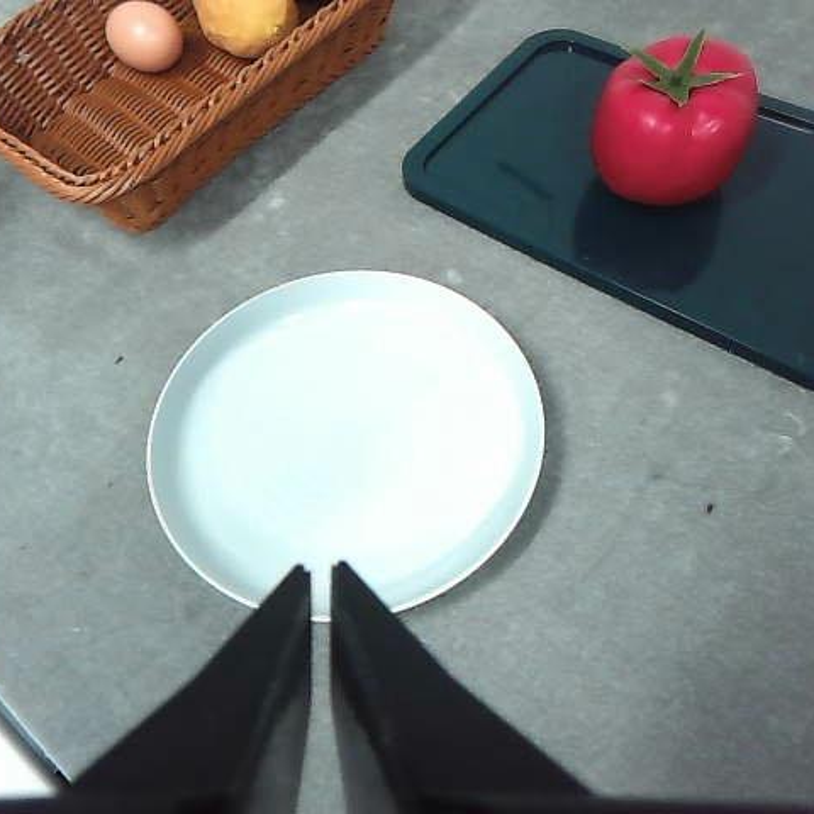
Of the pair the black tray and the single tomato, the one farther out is the black tray.
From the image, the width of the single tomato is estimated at 0.072 metres.
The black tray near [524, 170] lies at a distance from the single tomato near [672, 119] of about 0.094 metres.
